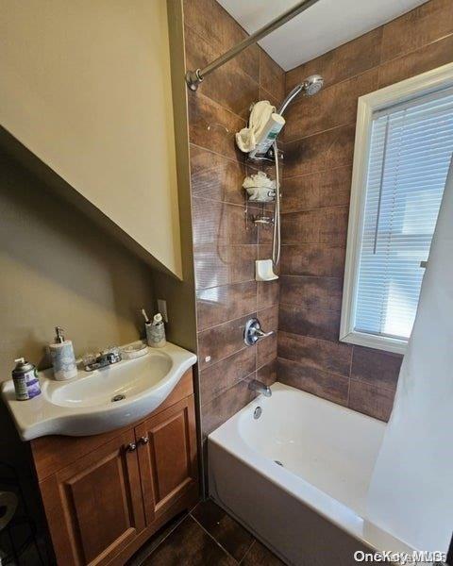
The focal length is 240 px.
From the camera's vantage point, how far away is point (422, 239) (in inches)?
48.9

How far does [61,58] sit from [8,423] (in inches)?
56.3

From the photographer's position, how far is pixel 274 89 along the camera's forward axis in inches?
57.8

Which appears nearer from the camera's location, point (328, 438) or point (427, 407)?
point (427, 407)

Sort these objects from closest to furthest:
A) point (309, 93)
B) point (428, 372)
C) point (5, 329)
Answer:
point (428, 372) < point (5, 329) < point (309, 93)

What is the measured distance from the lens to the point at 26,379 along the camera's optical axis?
86 centimetres

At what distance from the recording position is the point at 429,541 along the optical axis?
0.80 metres

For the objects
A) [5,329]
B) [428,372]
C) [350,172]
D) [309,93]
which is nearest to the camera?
[428,372]

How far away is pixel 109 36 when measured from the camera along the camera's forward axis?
886mm

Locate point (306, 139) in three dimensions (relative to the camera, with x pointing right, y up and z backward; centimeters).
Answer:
(51, 91, -151)

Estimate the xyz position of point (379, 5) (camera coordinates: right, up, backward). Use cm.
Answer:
(71, 129, -110)

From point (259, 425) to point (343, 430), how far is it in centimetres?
55

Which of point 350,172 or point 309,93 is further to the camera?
point 350,172

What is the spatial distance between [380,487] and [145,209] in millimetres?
1478

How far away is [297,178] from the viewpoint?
157 centimetres

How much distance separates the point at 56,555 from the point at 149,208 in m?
1.35

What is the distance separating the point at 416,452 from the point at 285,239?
127 cm

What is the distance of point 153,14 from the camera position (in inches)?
39.1

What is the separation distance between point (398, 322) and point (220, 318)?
1024 millimetres

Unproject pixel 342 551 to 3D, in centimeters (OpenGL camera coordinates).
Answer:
(44, -101, -89)

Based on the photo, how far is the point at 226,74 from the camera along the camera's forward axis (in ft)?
3.86

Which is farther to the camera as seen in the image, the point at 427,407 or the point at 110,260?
the point at 110,260

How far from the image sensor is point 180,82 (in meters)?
1.04
